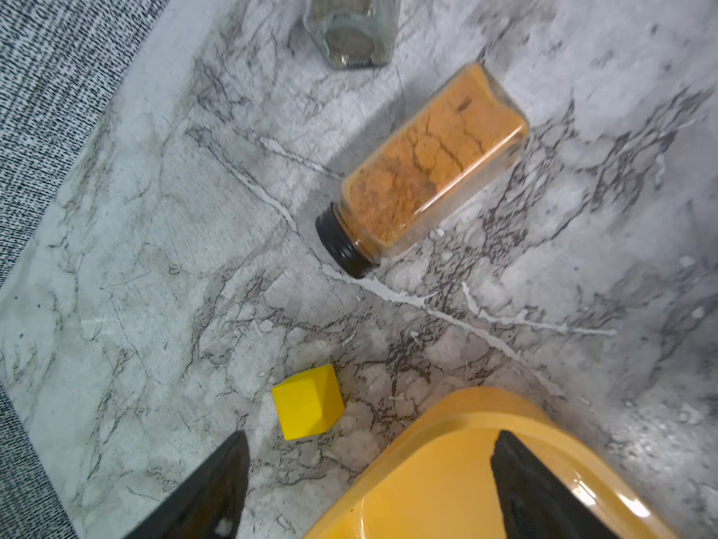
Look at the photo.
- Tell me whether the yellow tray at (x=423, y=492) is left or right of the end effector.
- Right, no doubt.
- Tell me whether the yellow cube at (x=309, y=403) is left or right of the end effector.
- Left, no doubt.
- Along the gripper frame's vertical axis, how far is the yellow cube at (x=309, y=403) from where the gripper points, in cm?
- The gripper should go 4.9 centimetres down.
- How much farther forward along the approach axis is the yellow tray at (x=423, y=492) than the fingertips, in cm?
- 4.3 centimetres from the fingertips.
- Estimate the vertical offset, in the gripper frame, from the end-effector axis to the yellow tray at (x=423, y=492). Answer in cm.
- Go 10.1 centimetres down.
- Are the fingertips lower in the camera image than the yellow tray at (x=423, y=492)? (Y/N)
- N.
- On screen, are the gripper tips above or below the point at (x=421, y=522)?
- The gripper tips appear above the point at (x=421, y=522) in the image.
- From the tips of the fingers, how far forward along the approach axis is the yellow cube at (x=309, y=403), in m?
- 0.059 metres along the approach axis.
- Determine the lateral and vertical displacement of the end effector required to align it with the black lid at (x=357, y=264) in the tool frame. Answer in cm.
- It's 0.4 centimetres left and 2.3 centimetres up.
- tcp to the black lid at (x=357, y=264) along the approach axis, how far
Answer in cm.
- Around 7.8 centimetres to go.
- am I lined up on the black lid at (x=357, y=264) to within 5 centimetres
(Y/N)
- Y.
